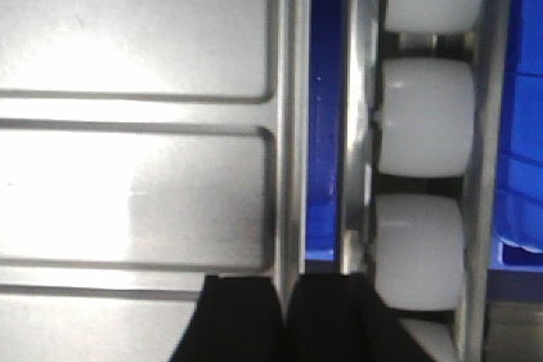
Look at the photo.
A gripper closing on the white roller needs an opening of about 23 mm.
